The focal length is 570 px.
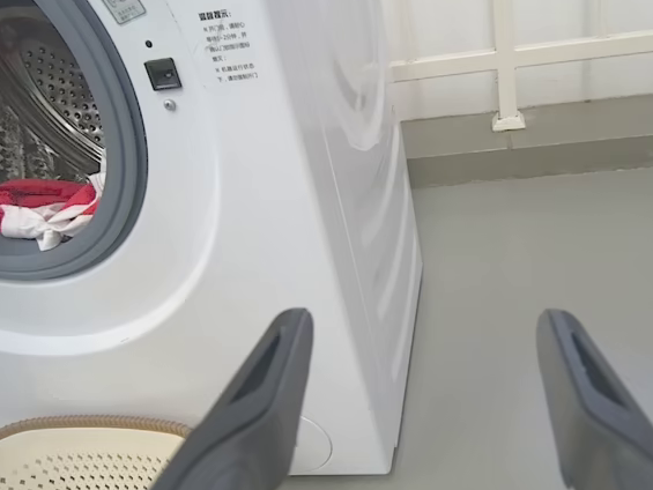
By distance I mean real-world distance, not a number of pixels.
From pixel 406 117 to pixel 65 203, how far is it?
780 mm

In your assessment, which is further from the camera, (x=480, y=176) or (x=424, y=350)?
(x=480, y=176)

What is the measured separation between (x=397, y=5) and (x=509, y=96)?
0.904 feet

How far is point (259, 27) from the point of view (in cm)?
35.4

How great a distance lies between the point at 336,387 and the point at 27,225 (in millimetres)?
323

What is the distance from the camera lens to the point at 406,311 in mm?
698

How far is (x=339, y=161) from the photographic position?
17.92 inches

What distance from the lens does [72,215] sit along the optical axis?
55.5 centimetres

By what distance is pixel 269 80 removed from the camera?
14.54 inches

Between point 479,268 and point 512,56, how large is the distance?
17.34 inches

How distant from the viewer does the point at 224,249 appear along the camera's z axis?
0.449 metres

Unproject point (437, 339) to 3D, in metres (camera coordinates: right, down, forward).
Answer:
(0.149, 0.127, 0.744)

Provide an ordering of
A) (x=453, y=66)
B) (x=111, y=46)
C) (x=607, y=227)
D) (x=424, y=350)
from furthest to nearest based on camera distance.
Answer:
(x=453, y=66) → (x=607, y=227) → (x=424, y=350) → (x=111, y=46)

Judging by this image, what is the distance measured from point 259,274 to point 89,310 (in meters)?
0.189

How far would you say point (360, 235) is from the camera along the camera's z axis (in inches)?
19.92

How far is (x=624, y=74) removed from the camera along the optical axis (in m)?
1.057

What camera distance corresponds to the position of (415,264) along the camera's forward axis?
798mm

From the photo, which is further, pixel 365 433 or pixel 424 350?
pixel 424 350

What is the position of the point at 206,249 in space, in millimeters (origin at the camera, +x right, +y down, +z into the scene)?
(-91, 4, 457)

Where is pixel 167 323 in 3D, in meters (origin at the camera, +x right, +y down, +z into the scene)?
(-0.133, 0.067, 0.506)

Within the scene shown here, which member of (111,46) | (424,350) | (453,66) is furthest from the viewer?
(453,66)

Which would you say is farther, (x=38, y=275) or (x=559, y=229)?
(x=559, y=229)

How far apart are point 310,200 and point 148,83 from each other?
0.452 feet
